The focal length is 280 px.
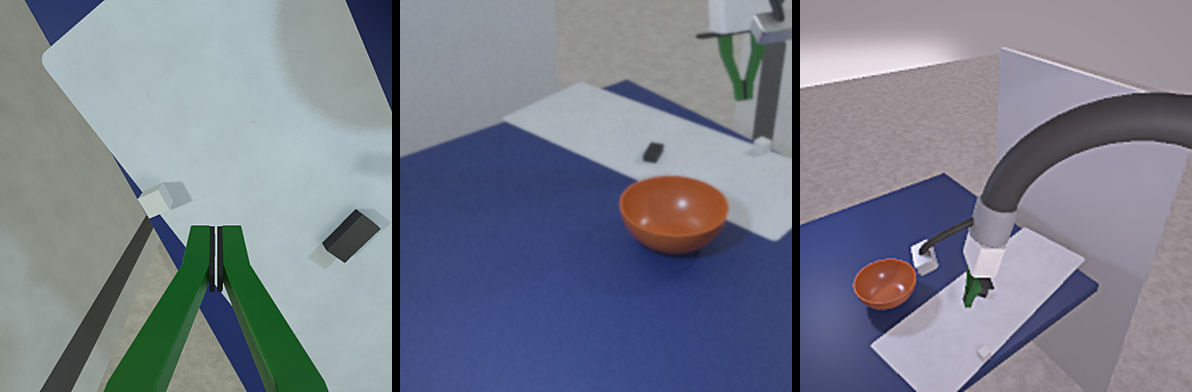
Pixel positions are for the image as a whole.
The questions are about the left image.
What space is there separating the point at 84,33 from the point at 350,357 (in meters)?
0.40

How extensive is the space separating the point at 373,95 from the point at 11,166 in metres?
0.64

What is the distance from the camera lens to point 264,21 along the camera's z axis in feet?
0.64

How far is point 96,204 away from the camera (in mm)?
826

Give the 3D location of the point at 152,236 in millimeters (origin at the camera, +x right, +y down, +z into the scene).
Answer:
(-161, 151, 1080)

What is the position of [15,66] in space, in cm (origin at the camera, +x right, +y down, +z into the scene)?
(-43.9, -32.0, 73.2)

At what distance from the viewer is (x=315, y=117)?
21.6cm

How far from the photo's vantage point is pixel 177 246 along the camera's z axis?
27.1 centimetres

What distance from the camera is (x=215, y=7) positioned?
7.74 inches

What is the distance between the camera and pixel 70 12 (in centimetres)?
20.8

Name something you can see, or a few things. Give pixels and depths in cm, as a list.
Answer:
- block (350, 236): 23.6 cm

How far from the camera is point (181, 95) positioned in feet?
0.72

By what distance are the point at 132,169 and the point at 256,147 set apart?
0.350ft

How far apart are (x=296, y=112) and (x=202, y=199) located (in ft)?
0.35

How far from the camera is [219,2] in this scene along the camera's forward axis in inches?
7.69
